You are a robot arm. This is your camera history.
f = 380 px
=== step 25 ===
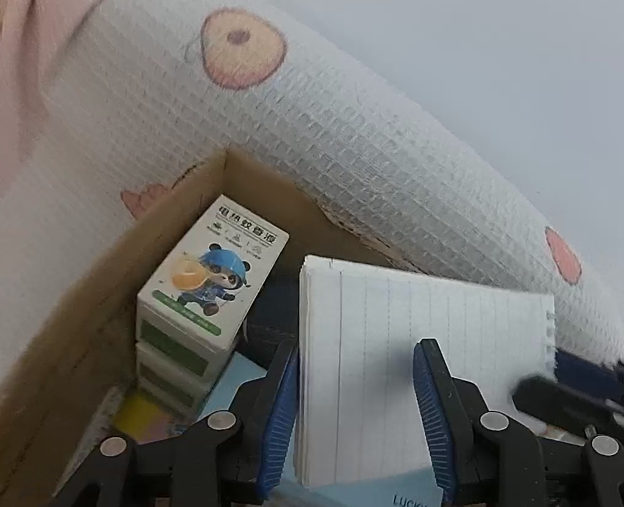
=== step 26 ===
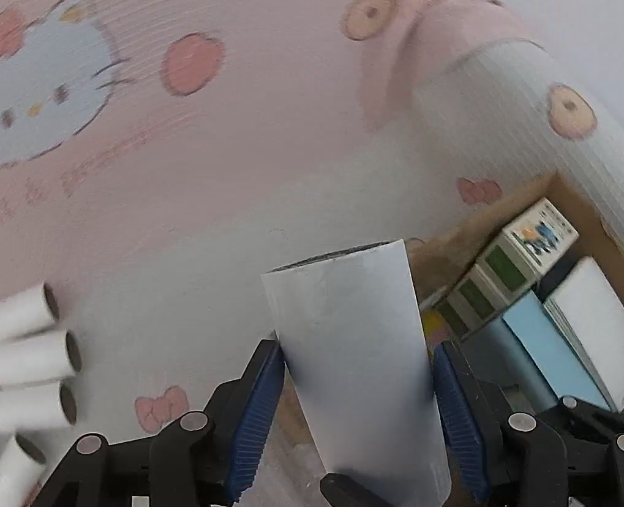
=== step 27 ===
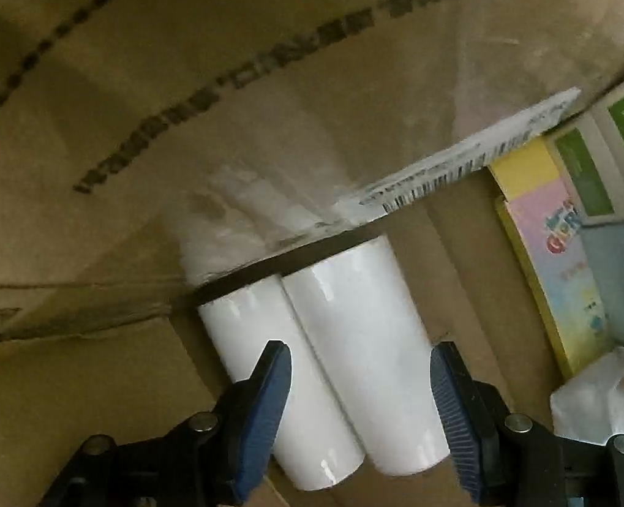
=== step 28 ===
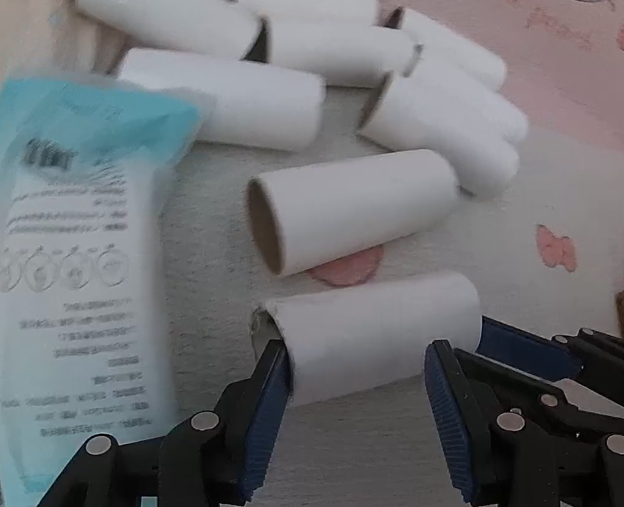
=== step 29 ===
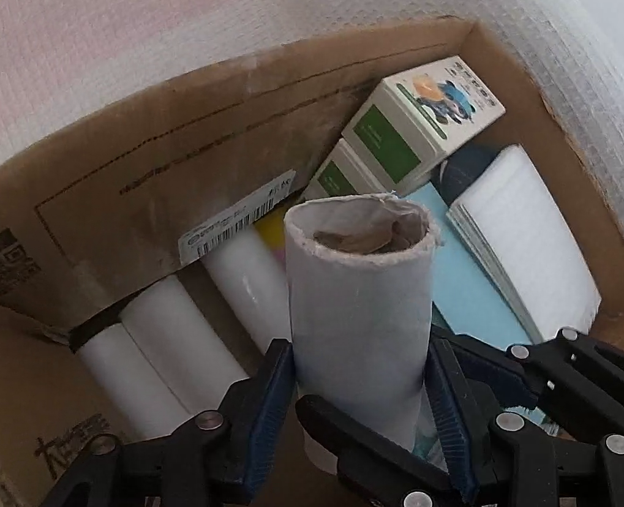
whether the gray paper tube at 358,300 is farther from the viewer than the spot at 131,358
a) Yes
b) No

b)

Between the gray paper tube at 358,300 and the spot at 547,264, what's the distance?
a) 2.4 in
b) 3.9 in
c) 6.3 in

c)

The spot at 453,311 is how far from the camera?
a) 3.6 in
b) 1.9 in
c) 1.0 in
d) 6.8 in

d)

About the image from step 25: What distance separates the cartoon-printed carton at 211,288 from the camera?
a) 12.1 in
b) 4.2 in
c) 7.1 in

c)

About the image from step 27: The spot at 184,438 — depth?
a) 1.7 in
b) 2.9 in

b)

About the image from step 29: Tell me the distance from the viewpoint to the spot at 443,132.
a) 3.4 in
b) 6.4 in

b)

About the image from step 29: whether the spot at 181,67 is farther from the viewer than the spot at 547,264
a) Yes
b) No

a)

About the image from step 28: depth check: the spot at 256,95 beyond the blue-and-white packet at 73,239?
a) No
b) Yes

b)

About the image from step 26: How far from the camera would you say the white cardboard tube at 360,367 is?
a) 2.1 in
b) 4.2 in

b)

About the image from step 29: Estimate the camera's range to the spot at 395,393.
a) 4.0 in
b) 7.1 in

a)

